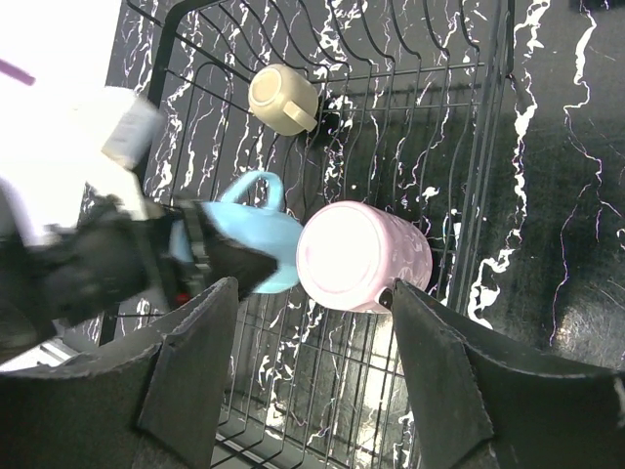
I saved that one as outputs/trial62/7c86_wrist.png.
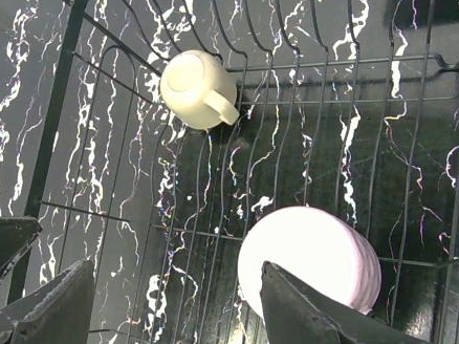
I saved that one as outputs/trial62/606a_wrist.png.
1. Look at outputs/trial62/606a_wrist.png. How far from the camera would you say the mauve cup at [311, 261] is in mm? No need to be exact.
The camera is 263 mm from the mauve cup at [311, 261].
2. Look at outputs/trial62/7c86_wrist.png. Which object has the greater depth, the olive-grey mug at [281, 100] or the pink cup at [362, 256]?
The olive-grey mug is deeper.
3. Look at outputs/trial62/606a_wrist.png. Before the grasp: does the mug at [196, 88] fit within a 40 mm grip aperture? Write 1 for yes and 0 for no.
0
